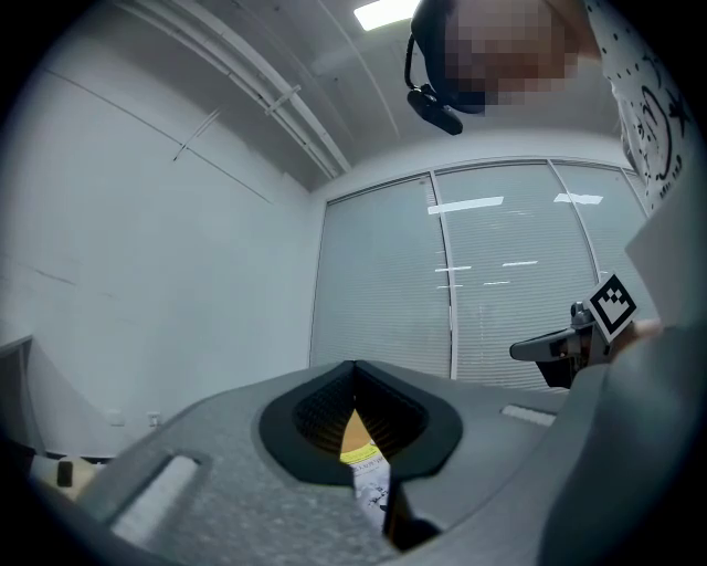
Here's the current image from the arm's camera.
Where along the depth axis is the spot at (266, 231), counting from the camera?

Close to 1.40 meters.

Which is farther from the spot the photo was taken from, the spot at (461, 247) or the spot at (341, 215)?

The spot at (341, 215) is farther.

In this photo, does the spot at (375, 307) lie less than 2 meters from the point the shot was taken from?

yes

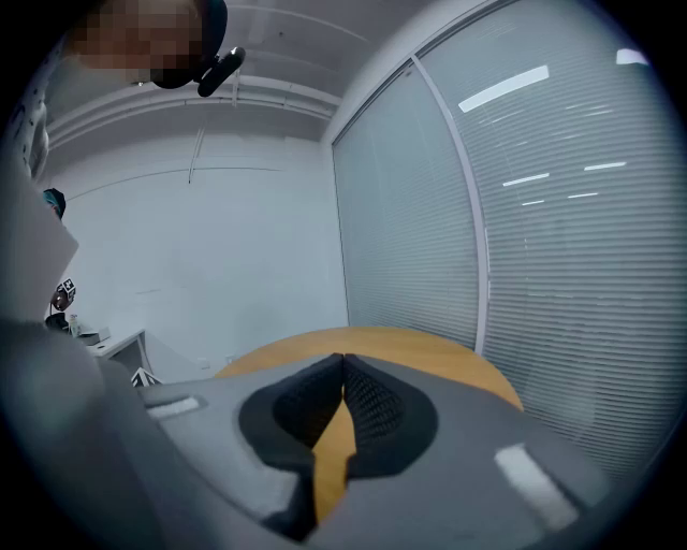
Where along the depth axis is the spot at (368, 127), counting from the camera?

Close to 0.99 meters.

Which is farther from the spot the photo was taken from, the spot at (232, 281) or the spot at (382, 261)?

The spot at (232, 281) is farther.

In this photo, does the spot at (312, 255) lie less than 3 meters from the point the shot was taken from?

yes

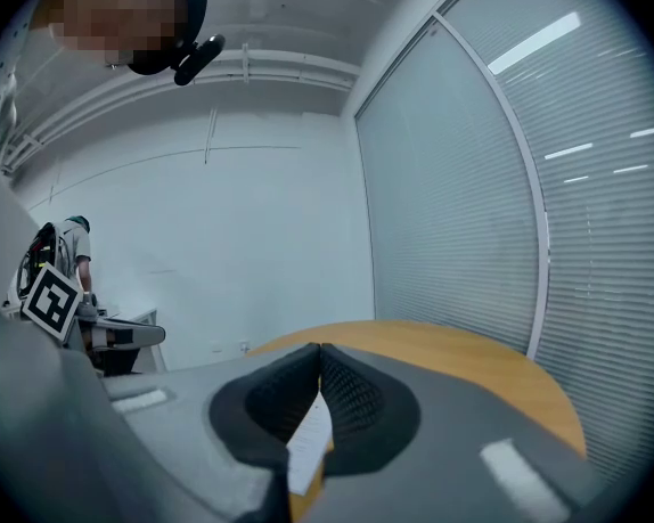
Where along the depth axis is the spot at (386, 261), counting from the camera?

Close to 1.22 meters.

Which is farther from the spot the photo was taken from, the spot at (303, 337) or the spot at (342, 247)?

The spot at (342, 247) is farther.

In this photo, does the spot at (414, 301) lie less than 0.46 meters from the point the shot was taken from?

no

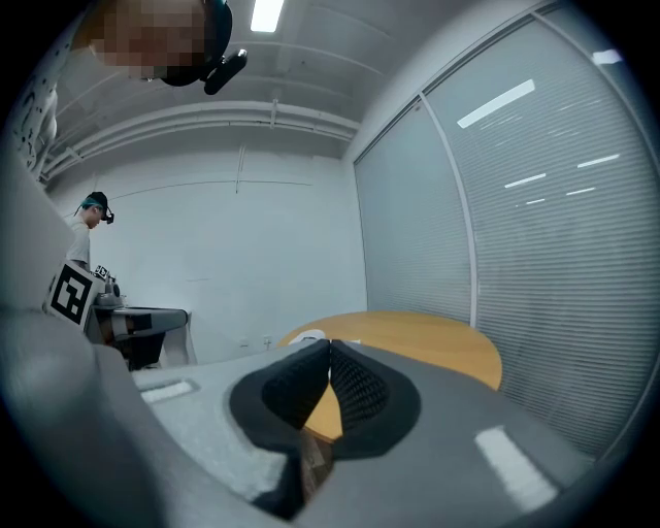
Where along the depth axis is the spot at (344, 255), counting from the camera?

Close to 1.95 meters.

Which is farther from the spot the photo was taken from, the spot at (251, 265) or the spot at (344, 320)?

The spot at (251, 265) is farther.

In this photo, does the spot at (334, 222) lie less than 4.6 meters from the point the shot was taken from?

yes

